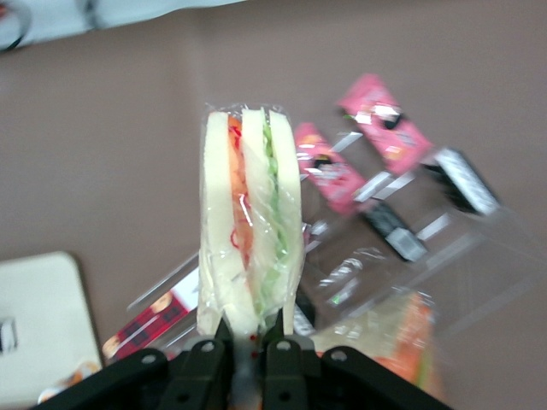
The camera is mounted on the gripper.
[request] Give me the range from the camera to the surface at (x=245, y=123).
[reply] Estimated at 7.0 inches.
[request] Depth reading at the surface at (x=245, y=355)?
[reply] The surface at (x=245, y=355) sits about 4.9 inches away.
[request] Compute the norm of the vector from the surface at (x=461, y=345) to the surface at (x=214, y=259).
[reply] About 19.7 inches, straight-line.
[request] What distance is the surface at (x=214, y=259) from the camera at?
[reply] Roughly 5.6 inches.
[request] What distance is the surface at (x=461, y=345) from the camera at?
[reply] I'd say 19.4 inches.
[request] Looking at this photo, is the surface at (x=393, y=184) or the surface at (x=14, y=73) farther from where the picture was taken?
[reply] The surface at (x=14, y=73) is the farther one.
